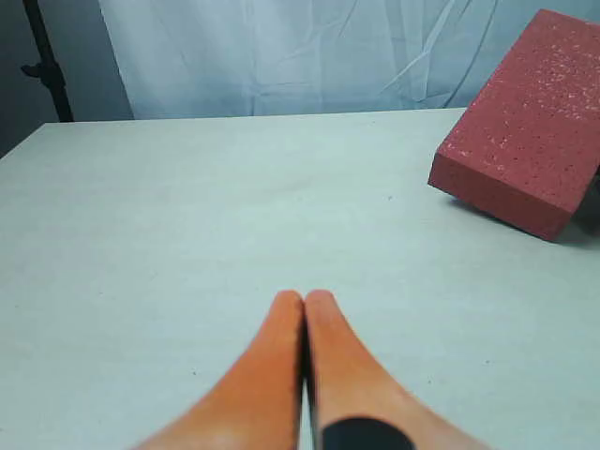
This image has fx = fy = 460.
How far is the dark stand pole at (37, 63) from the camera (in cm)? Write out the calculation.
Physical size ≈ 5.2 cm
Edges: (21, 70), (54, 58)
Size in the image = √((54 − 21)² + (70 − 58)²) = 35 px
Distance = focal length × physical size ÷ size in the image = 460 × 5.2 ÷ 35 = 68.3 cm
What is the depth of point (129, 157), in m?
0.583
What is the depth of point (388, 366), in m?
0.307
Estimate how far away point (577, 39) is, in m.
0.451
